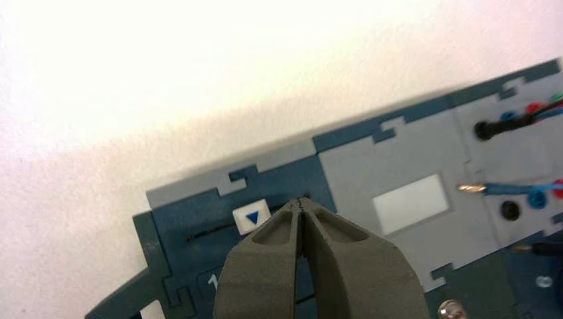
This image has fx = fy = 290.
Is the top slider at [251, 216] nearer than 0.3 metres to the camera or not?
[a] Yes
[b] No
a
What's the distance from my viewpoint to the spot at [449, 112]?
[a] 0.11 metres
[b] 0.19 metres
b
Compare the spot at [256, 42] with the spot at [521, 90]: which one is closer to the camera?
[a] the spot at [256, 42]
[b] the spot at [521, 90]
b
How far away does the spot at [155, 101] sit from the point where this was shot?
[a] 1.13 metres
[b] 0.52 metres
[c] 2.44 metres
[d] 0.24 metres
d
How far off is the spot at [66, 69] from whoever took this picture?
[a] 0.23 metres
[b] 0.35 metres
a
